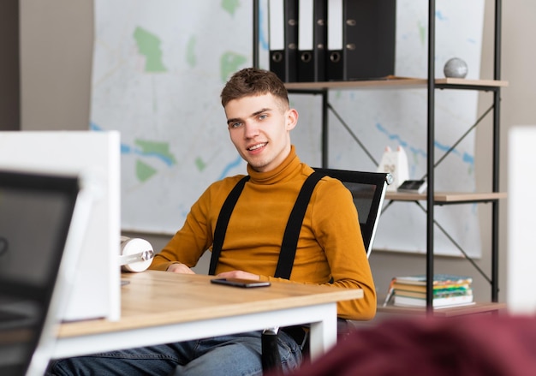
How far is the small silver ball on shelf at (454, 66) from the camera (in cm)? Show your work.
Edge pixels: (443, 68), (468, 68)
Actual size across the view ≈ 7.3 cm
Apparent size = 468 − 443 = 25 px
Focal length ≈ 1330 px
Distance from the camera = focal length × actual size / apparent size = 1330 × 7.3 / 25 = 388.4 cm
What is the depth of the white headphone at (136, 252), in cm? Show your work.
Edge pixels: (136, 238), (136, 272)
Actual size across the view ≈ 7.5 cm
Apparent size = 272 − 238 = 34 px
Distance from the camera = focal length × actual size / apparent size = 1330 × 7.5 / 34 = 293.4 cm
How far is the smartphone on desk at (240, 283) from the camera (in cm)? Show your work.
Edge pixels: (210, 281), (270, 285)
Actual size across the view ≈ 11.9 cm
Apparent size = √((270 − 210)² + (285 − 281)²) = 60 px
Distance from the camera = focal length × actual size / apparent size = 1330 × 11.9 / 60 = 263.8 cm
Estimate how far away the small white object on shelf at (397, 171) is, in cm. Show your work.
Edge pixels: (388, 146), (388, 191)
Actual size across the view ≈ 13.5 cm
Apparent size = 191 − 146 = 45 px
Distance from the camera = focal length × actual size / apparent size = 1330 × 13.5 / 45 = 399.0 cm
